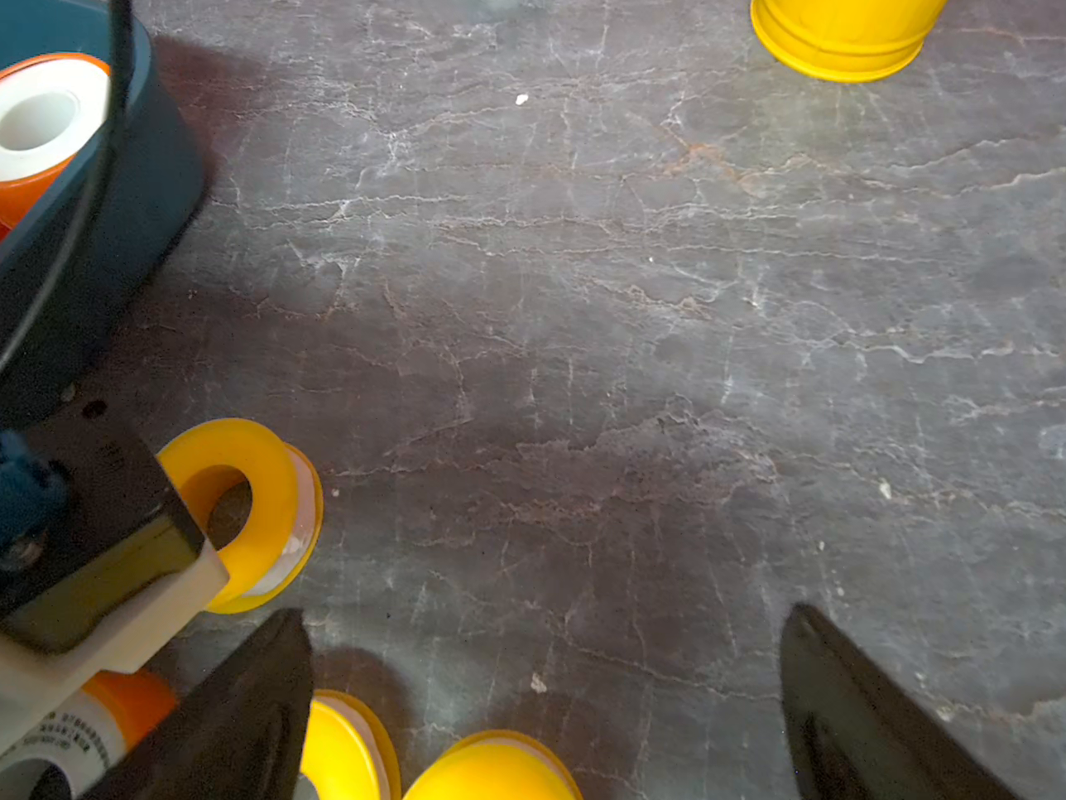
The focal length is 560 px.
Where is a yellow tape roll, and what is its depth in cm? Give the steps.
Pixel: (223, 453)
Edges: (222, 419), (279, 592)
Span in pixels = √((279 - 222)² + (592 - 419)²) = 182 px
Actual span ≈ 5.9 cm
Distance = focal length · actual span / span in pixels = 560 · 5.9 / 182 = 18.2 cm
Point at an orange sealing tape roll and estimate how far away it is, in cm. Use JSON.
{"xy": [19, 125], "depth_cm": 23.2}
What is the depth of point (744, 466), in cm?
21.0
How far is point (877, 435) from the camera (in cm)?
21.3
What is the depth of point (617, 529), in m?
0.202
